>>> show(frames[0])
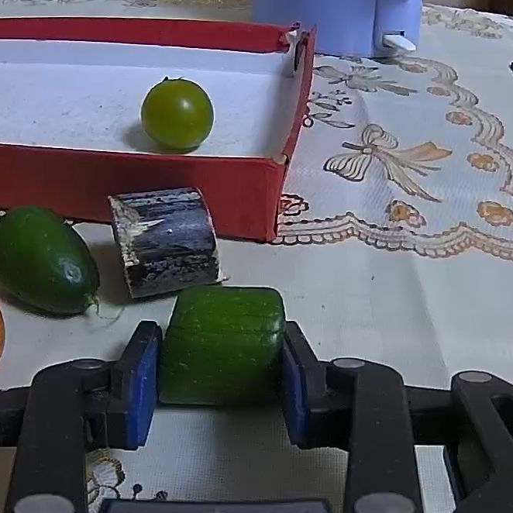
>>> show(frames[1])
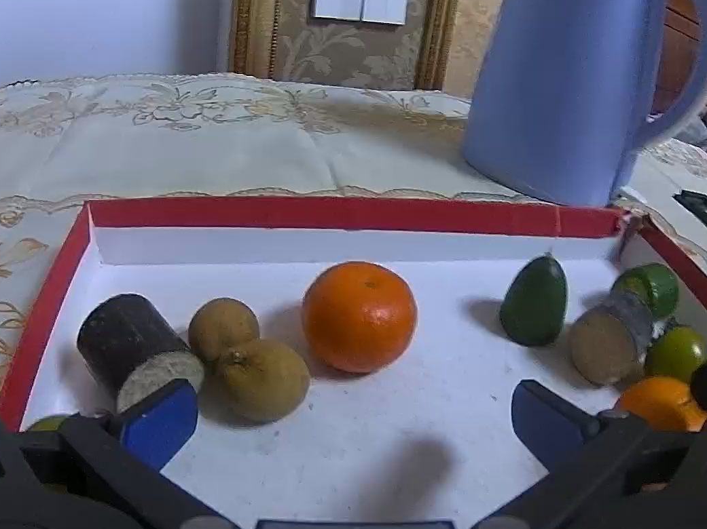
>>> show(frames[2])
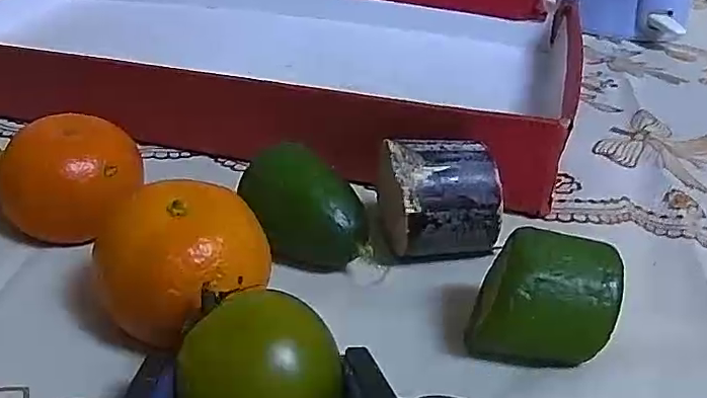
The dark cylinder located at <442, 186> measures 3.7 cm across.
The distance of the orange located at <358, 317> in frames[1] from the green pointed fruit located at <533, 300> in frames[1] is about 8.6 cm.
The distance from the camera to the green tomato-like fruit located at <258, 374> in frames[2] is 12.8 cm.
